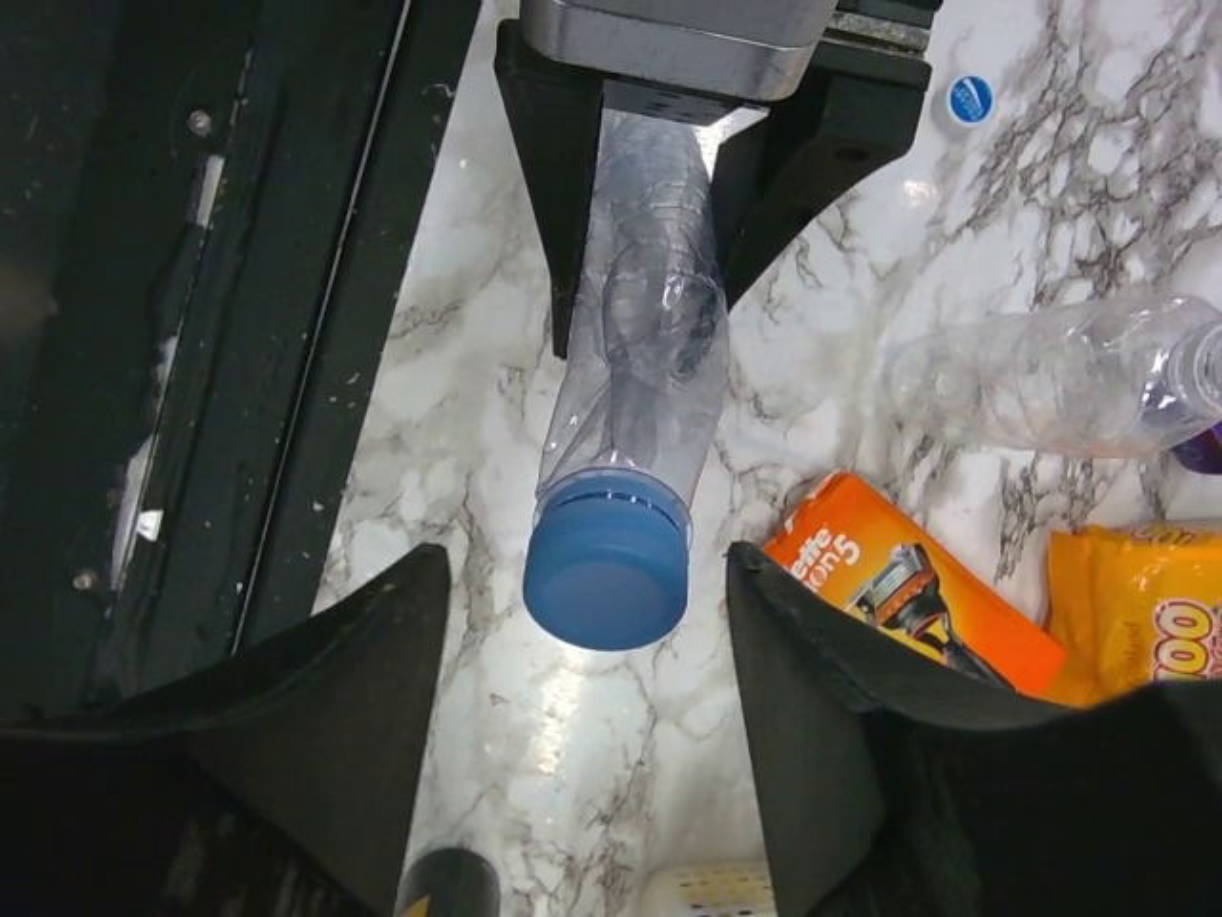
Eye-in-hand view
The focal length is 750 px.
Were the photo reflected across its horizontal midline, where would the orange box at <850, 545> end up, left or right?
Right
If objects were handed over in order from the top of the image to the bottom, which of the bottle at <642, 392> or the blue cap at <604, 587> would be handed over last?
The blue cap
